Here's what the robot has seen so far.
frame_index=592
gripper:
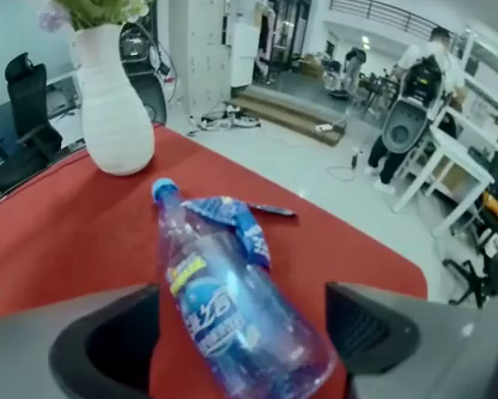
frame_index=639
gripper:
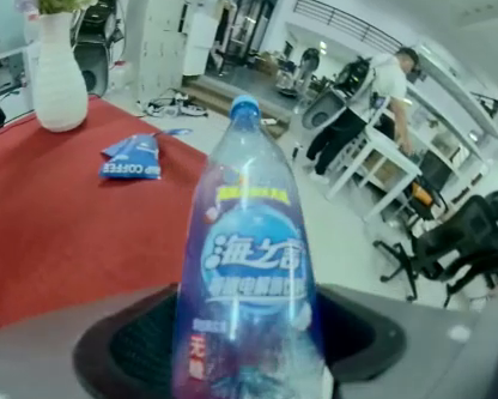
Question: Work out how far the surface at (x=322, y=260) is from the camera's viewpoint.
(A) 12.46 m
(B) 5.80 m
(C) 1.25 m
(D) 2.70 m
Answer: (C) 1.25 m

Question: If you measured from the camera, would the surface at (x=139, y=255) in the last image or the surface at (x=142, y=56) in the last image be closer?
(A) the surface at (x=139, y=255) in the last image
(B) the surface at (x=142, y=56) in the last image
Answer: (A) the surface at (x=139, y=255) in the last image

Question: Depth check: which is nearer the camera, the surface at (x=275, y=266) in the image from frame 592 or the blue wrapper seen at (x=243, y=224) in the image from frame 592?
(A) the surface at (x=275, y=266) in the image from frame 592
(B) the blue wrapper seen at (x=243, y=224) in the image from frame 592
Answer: (B) the blue wrapper seen at (x=243, y=224) in the image from frame 592

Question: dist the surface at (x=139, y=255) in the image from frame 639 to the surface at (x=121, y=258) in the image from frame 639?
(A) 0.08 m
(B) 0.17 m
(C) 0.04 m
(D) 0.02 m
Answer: (D) 0.02 m

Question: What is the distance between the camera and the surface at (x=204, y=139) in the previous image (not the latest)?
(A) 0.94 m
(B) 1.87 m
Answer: (B) 1.87 m

